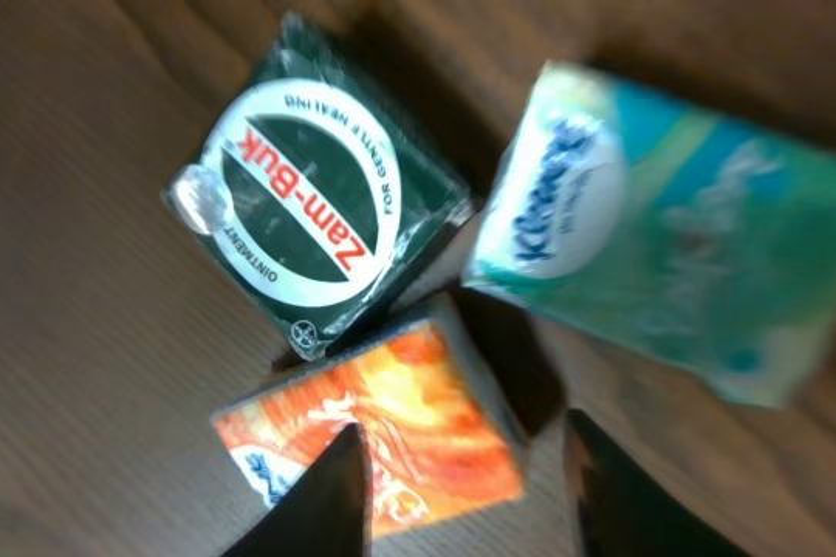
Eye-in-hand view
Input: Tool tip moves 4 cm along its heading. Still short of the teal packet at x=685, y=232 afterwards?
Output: no
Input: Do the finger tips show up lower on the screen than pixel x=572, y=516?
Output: no
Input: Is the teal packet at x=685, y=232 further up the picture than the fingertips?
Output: yes
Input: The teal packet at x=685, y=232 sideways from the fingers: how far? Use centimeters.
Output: 4.6 cm right
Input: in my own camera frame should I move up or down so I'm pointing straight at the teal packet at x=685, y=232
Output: up
